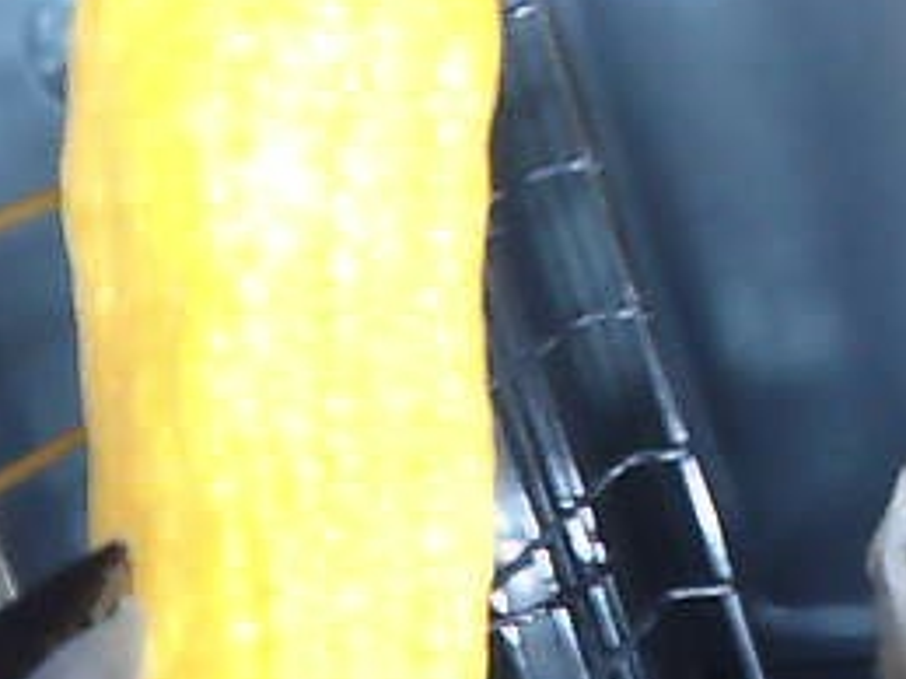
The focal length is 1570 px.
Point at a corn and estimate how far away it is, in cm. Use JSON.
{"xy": [288, 463], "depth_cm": 14.4}
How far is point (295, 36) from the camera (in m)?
0.142
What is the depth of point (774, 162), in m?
0.308
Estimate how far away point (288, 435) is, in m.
0.144
